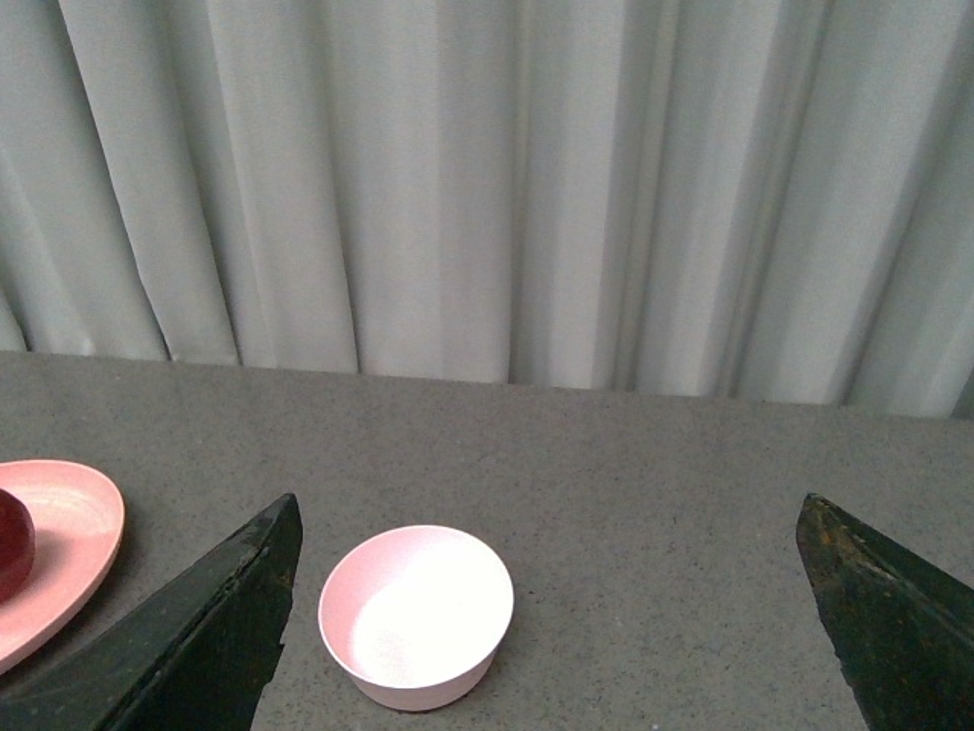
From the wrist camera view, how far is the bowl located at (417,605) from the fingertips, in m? Around 0.37 m, I'd say.
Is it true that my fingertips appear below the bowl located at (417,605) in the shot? No.
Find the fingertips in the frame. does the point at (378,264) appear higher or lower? In the frame, the point at (378,264) appears higher than the fingertips.
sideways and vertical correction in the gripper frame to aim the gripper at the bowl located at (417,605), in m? It's 0.06 m to the left and 0.29 m down.
